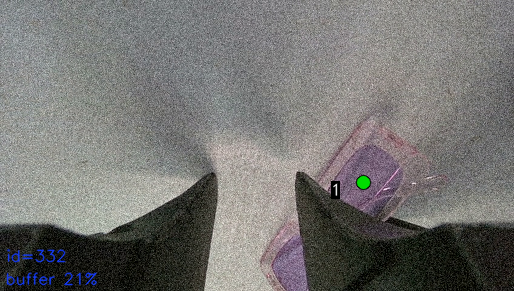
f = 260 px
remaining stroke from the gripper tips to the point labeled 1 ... 1.7 cm
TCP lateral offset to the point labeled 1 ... 7.8 cm to the right
